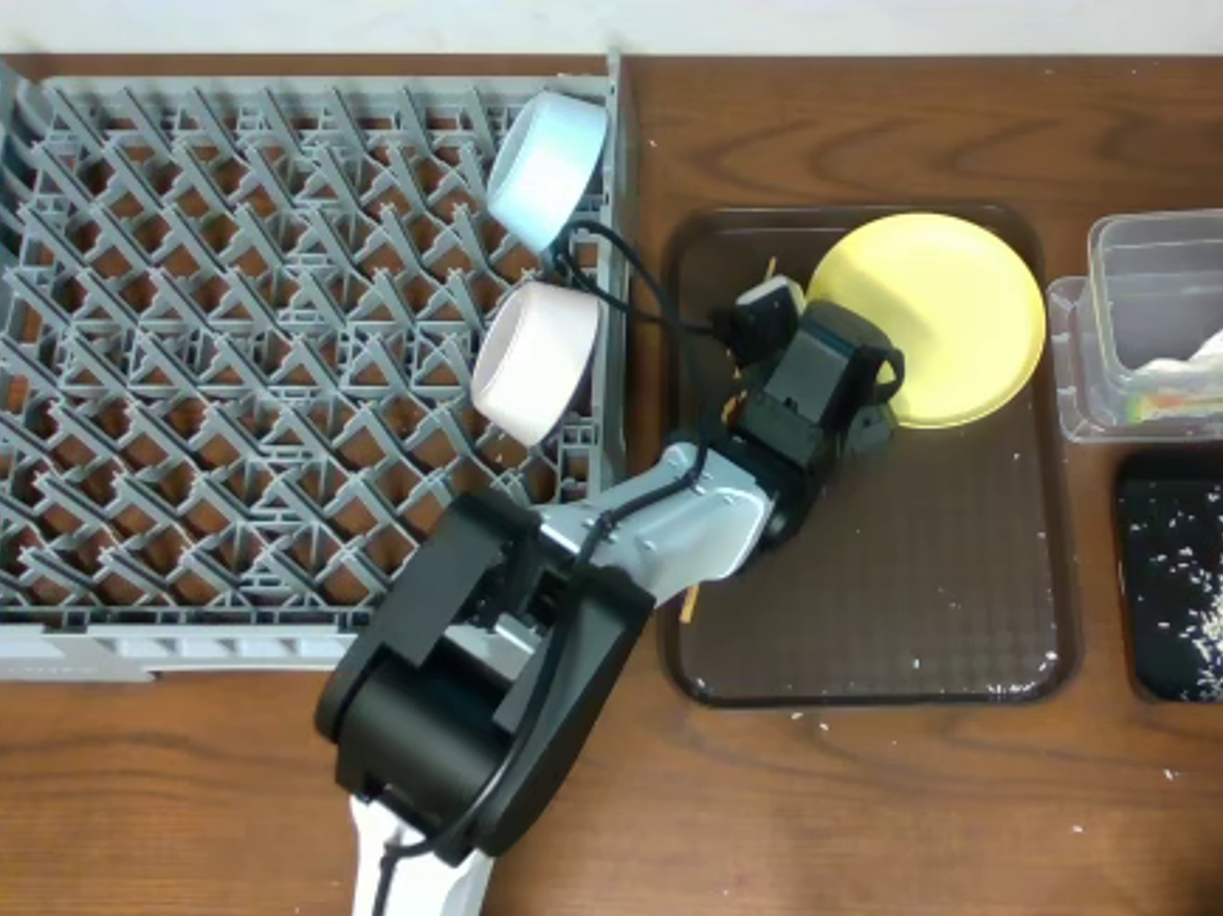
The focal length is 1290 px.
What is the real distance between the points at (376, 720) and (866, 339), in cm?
36.8
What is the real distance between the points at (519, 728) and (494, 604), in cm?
7.0
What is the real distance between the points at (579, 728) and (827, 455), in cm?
32.4
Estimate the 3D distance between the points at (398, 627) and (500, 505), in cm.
6.3
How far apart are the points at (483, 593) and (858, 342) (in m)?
0.286
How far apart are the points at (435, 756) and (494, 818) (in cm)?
3.4
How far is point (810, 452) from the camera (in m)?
0.739
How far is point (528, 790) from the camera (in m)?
0.502
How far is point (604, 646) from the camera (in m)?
0.498
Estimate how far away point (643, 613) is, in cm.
50.5
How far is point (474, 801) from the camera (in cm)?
49.8
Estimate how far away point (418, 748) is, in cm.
50.3
